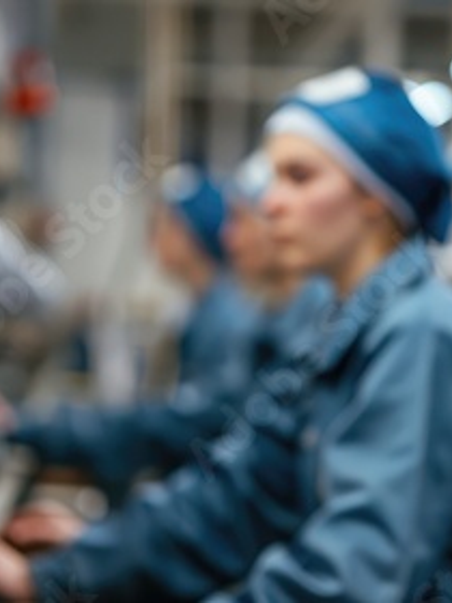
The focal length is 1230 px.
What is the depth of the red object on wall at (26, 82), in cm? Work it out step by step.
Endpoints: (29, 46), (29, 118)
True size ≈ 33.3 cm
Size in the image = 118 - 46 = 72 px
Depth = focal length · true size / size in the image = 1230 · 33.3 / 72 = 568.9 cm
